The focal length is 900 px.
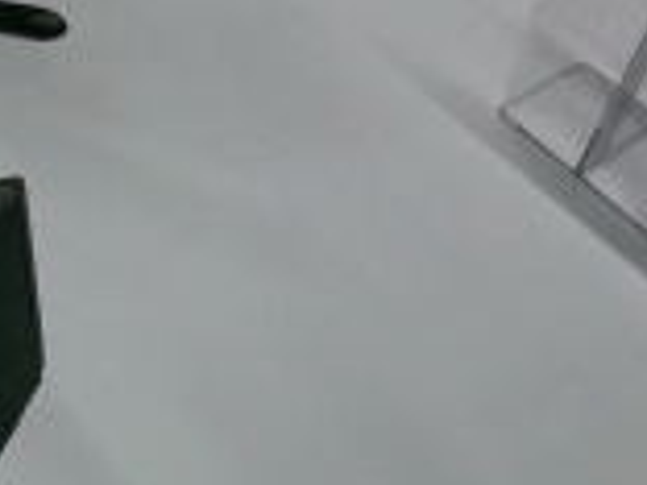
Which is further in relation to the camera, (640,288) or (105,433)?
(640,288)

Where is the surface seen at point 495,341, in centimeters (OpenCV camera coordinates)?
(5.4, 3.1, 28.6)

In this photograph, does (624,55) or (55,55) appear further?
(55,55)

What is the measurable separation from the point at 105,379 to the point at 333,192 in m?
0.102

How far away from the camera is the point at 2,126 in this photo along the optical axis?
0.313 meters

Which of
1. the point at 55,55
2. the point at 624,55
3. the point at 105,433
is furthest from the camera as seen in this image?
the point at 55,55

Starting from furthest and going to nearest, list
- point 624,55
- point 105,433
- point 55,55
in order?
point 55,55 > point 624,55 > point 105,433

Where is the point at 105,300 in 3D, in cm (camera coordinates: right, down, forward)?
(-6.6, 1.7, 27.6)

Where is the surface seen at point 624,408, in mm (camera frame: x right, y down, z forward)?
(91, 50, 277)

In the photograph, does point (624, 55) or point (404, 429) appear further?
point (624, 55)

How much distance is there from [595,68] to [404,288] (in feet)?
0.330

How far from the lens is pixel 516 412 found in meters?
0.272

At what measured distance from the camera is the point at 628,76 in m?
0.295

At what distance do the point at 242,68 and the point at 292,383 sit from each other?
0.451 feet

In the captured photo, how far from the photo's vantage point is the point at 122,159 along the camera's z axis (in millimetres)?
312

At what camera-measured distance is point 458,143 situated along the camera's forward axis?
33.9 centimetres

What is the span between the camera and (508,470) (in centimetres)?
26.0

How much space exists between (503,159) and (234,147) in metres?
0.101

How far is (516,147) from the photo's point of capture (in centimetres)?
34.3

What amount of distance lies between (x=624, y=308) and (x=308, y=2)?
0.599ft

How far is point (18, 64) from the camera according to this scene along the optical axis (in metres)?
0.333

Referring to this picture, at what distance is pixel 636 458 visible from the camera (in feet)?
0.877
